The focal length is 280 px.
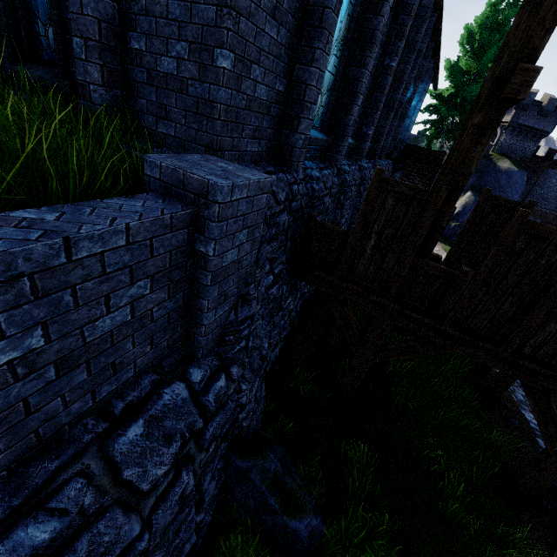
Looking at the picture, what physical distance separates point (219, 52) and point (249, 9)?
0.64 m

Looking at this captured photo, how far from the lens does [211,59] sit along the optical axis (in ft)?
11.3

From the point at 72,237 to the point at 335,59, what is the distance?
6.77 metres

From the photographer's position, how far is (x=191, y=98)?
12.3 feet

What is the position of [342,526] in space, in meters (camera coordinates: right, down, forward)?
(1.03, 4.01, 4.50)

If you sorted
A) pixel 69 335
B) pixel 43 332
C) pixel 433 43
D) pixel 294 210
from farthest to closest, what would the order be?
pixel 433 43 > pixel 294 210 > pixel 69 335 > pixel 43 332

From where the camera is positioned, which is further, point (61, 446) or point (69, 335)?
point (61, 446)

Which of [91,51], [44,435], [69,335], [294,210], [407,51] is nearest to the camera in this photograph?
[69,335]

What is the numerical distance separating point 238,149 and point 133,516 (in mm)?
4594

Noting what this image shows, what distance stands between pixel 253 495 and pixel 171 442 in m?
2.33

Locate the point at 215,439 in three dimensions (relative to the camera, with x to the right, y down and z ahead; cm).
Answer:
(-87, 222, 383)

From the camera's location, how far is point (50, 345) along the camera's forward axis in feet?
6.39

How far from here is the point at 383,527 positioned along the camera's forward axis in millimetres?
4688

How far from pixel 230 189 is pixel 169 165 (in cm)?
64

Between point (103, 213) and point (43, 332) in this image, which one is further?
point (103, 213)

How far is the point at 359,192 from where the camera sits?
37.5 ft

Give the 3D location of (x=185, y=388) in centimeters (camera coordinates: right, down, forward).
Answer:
(-108, 129, 325)

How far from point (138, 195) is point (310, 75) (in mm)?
3702

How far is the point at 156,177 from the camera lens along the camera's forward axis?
9.21 ft

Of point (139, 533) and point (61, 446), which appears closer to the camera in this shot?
point (61, 446)

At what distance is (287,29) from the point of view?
13.6ft

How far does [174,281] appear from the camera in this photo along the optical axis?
113 inches

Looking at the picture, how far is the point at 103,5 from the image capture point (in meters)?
3.55
